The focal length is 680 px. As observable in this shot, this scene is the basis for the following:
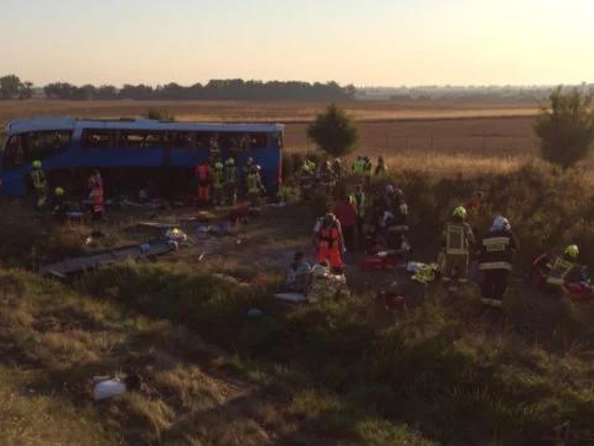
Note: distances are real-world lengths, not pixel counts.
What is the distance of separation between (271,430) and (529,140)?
144 ft

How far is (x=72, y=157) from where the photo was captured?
2094cm

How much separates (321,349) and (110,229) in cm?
887

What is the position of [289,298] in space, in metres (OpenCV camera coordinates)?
(-0.13, 1.29, 11.71)

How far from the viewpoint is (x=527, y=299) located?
12.0 metres

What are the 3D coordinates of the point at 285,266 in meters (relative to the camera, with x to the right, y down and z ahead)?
(-0.23, 0.92, 14.49)

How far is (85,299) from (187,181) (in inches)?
401

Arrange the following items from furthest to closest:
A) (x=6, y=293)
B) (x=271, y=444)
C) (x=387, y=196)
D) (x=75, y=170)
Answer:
(x=75, y=170)
(x=387, y=196)
(x=6, y=293)
(x=271, y=444)

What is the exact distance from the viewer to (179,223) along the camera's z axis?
1845cm

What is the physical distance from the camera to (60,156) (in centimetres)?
2087

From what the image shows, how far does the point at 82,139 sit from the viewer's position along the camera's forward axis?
824 inches

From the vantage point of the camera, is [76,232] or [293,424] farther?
[76,232]

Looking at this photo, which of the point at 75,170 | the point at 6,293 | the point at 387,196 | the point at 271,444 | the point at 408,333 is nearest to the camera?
the point at 271,444

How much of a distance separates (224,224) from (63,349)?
850 centimetres

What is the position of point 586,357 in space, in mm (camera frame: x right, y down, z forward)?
(4209, 1953, 9931)

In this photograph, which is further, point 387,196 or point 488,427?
point 387,196

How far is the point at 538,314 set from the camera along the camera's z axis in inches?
448

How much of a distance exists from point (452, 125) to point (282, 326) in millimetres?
57519

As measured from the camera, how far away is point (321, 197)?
64.6 feet

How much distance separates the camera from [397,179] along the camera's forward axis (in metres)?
20.7

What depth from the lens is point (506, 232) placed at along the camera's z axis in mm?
10577

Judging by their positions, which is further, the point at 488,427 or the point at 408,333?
the point at 408,333

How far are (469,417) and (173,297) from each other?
6.19 m
